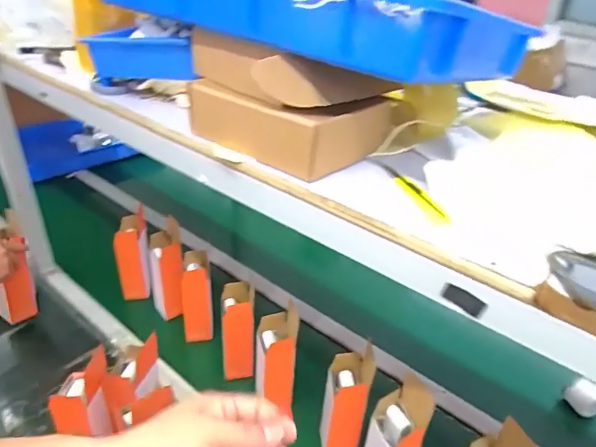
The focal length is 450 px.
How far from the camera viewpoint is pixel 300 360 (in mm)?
1026

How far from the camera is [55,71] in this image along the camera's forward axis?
2.896 ft

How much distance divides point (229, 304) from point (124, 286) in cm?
39.1

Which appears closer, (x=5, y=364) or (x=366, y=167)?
(x=366, y=167)

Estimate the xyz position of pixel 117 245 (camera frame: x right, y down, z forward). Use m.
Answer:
(-0.435, 0.053, 1.086)

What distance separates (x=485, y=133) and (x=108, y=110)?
0.561m

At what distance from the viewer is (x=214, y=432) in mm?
323

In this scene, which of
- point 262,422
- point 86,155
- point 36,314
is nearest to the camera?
point 262,422

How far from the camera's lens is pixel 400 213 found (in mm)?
576

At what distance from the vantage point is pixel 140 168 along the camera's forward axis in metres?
1.710

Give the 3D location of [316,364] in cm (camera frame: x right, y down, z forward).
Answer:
(4.1, 31.8, 101.6)

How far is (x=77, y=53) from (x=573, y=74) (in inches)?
85.85

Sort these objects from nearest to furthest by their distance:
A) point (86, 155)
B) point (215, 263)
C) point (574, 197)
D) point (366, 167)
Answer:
point (574, 197)
point (366, 167)
point (215, 263)
point (86, 155)

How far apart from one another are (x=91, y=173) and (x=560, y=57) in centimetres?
212.1

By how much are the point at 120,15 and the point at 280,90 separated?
33.7 cm

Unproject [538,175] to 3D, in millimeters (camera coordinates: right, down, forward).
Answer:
(255, -51, 478)

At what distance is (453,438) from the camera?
2.808 ft

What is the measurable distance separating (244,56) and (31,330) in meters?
0.852

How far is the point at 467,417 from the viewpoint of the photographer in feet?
2.864

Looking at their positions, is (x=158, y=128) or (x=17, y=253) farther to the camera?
(x=17, y=253)

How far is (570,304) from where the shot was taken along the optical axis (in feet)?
1.168

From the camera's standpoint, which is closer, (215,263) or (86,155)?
(215,263)

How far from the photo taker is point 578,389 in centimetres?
92.4
